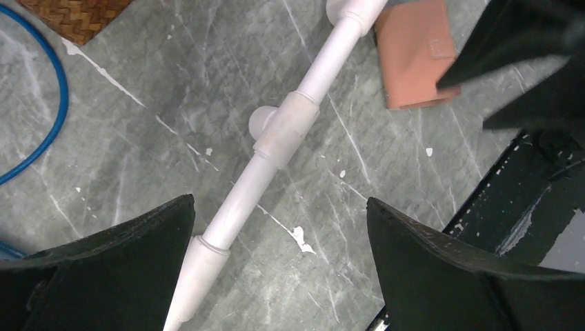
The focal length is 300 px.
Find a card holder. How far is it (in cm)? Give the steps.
Location: (414, 58)
Edge pixels: (379, 60), (454, 48)
Size in the image = √((454 - 379)² + (60 - 48)²) = 76 px
True size ≈ 7.6 cm
Distance = focal length × true size / size in the image = 300 × 7.6 / 76 = 30.0 cm
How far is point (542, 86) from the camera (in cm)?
23.0
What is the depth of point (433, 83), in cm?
30.6
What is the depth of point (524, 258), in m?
0.35
